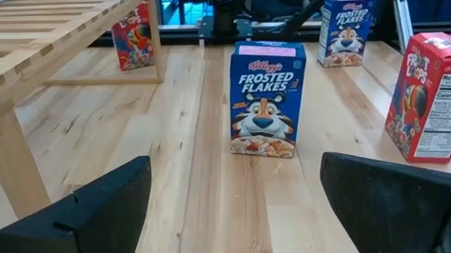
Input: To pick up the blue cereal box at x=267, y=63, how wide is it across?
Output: 7.4 cm
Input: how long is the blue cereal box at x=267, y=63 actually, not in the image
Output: 13.1 cm
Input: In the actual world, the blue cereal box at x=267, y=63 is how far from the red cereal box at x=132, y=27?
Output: 36.3 cm
